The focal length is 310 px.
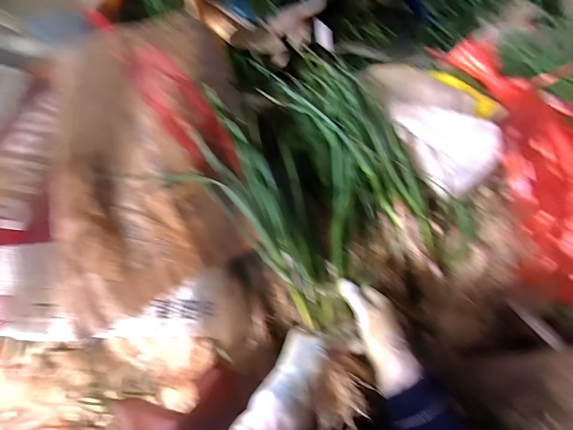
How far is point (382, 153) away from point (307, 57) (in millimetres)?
364

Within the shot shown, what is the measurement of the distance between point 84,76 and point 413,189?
603 millimetres

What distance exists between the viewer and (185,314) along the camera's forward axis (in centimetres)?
40.3

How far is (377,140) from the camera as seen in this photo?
55.5 cm

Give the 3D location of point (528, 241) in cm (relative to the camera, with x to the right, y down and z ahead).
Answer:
(43.7, 4.9, 56.7)

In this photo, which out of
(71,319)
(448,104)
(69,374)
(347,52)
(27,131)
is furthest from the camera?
(347,52)

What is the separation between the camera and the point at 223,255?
45.1 centimetres

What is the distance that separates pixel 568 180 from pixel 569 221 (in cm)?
7.5

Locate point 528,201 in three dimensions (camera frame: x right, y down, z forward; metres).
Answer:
(0.427, -0.023, 0.553)

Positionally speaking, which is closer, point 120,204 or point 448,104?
point 120,204

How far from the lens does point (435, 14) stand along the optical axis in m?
0.952

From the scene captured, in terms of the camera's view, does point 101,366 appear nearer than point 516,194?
Yes

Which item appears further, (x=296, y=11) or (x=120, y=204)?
(x=296, y=11)

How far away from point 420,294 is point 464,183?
230mm

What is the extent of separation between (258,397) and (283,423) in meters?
0.037

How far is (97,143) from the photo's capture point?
1.603 feet

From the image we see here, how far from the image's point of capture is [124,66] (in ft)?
1.846

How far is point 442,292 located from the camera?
570 millimetres

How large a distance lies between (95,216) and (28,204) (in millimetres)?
84

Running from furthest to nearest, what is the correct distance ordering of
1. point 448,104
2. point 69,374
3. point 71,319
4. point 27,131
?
point 448,104, point 27,131, point 69,374, point 71,319

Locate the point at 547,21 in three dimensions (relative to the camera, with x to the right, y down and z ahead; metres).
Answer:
(0.587, -0.434, 0.705)

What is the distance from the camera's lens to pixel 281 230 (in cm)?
46.1

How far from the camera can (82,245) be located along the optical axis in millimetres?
419
